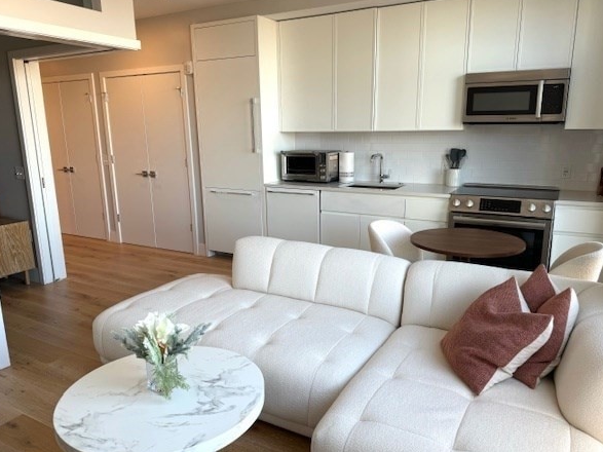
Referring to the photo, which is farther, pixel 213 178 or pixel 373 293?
pixel 213 178

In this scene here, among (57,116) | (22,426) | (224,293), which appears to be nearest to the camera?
(22,426)

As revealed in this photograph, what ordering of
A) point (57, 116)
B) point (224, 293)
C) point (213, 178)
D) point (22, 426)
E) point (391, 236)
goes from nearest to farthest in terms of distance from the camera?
point (22, 426), point (224, 293), point (391, 236), point (213, 178), point (57, 116)

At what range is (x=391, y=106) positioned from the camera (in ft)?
14.0

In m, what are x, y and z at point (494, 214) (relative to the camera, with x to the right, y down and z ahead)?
(1.55, -0.09, 3.69)

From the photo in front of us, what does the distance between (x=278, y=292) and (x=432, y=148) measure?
8.25 feet

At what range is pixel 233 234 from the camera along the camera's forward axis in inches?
200

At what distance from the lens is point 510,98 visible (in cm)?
375

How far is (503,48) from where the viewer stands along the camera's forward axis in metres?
3.75

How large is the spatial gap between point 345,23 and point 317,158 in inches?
50.1

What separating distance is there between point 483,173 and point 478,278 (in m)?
2.35

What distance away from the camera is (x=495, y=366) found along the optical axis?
69.3 inches

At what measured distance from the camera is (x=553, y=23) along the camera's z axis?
11.7 ft

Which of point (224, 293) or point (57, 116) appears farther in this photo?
point (57, 116)

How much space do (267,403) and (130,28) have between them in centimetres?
263

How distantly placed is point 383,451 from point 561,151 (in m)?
3.49

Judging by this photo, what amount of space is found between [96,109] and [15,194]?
1.78 m

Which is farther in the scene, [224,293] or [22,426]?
[224,293]

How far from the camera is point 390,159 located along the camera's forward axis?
4.73 m

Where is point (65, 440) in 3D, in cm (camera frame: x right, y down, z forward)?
(-73, 67, 143)

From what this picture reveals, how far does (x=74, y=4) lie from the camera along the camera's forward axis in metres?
2.86

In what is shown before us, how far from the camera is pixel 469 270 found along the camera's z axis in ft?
7.57

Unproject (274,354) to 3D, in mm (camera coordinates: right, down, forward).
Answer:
(-121, 585, 2087)
